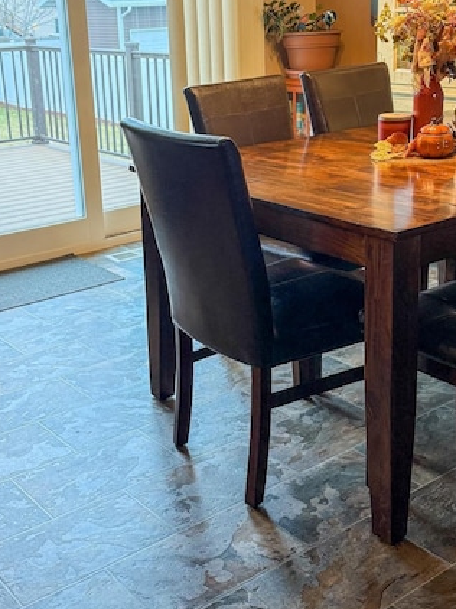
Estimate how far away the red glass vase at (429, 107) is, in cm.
254.1
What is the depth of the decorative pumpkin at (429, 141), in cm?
245.9
